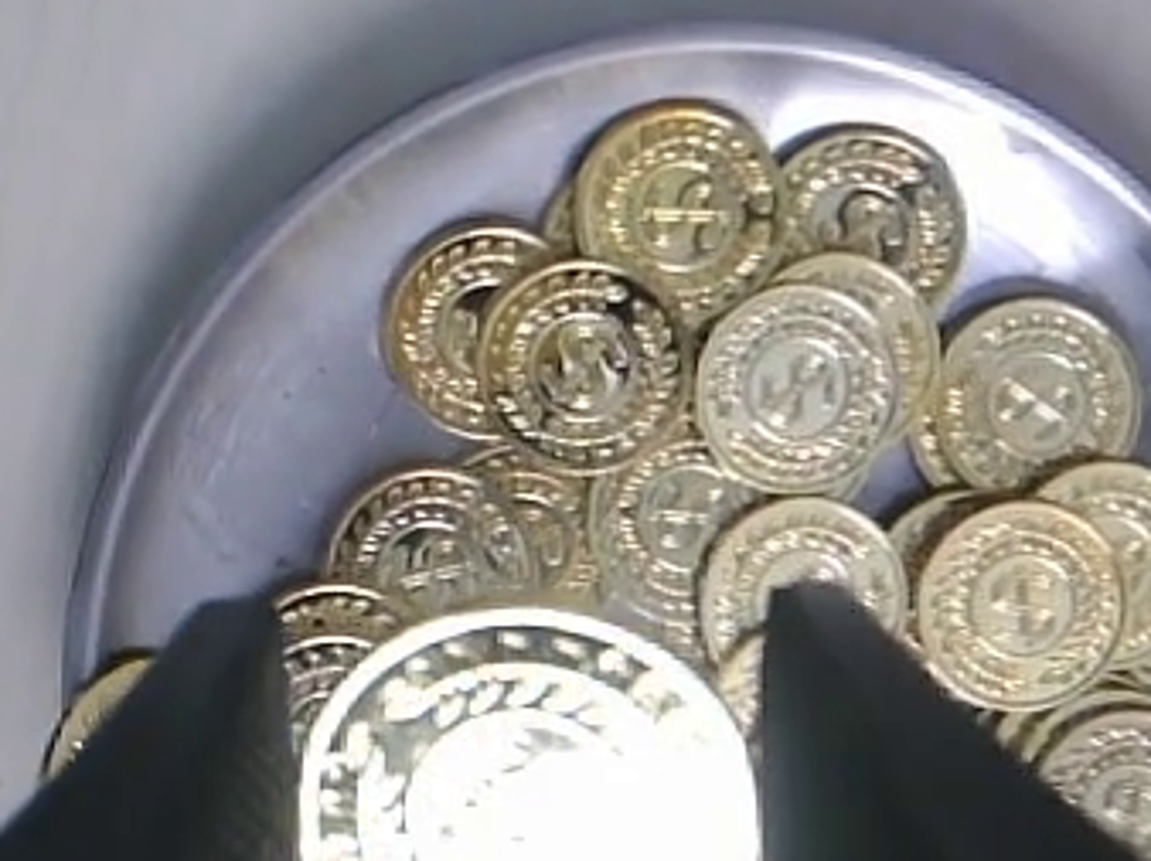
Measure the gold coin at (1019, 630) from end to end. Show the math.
Real size ≈ 3.4 cm
Opposite edges: (1019, 501), (1019, 709)
Size in pixels = 709 - 501 = 208 px
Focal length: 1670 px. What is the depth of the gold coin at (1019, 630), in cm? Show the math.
Distance from the camera = focal length * real size / size in pixels = 1670 * 3.4 / 208 = 27.3 cm
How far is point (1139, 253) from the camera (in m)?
0.272
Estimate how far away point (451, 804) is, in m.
0.126
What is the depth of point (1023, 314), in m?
0.273
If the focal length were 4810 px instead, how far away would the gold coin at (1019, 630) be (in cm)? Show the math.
Distance from the camera = focal length * real size / size in pixels = 4810 * 3.4 / 208 = 78.6 cm
